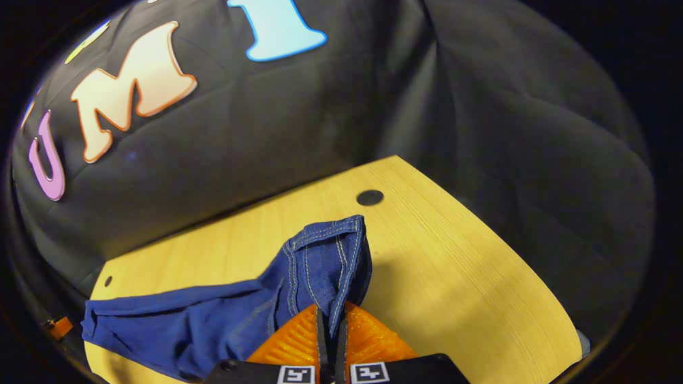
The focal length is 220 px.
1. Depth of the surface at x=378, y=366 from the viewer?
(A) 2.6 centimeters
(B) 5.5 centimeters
(B)
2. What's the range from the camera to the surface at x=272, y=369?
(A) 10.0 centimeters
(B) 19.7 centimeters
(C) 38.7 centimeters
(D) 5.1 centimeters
(D)
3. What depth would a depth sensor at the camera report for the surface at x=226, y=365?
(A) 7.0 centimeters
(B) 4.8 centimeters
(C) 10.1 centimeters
(B)
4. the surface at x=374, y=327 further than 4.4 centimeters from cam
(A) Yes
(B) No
(A)
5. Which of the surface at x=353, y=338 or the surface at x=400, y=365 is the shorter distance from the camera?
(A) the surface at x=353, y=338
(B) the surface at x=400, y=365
(B)
